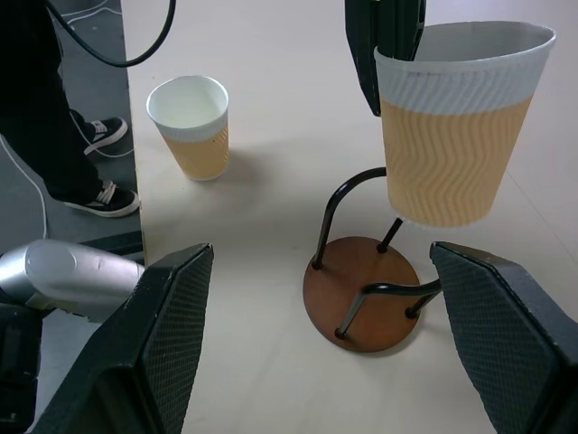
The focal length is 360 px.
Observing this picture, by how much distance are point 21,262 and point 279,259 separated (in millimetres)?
266

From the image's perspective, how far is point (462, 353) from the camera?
8.6 centimetres

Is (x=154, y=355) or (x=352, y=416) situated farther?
(x=352, y=416)

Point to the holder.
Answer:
(362, 290)

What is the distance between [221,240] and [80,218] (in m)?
1.221

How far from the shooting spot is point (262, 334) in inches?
11.83

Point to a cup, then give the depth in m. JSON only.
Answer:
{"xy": [455, 126], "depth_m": 0.152}

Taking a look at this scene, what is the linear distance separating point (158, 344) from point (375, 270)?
28.2 cm

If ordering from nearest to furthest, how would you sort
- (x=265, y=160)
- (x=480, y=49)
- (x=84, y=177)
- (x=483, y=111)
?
1. (x=483, y=111)
2. (x=480, y=49)
3. (x=265, y=160)
4. (x=84, y=177)

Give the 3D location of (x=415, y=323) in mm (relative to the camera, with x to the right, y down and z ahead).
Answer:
(111, 90, 300)

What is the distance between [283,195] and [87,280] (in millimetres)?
248

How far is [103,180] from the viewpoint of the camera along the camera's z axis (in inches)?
49.82

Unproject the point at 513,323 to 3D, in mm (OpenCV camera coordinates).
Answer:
(43, 20, 67)

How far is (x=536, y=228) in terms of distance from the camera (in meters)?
0.355

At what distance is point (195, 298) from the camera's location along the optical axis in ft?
0.280

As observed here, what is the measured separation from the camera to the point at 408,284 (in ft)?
1.040

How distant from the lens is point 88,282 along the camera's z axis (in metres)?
0.410

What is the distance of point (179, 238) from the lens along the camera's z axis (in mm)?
348

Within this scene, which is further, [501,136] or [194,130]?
[194,130]
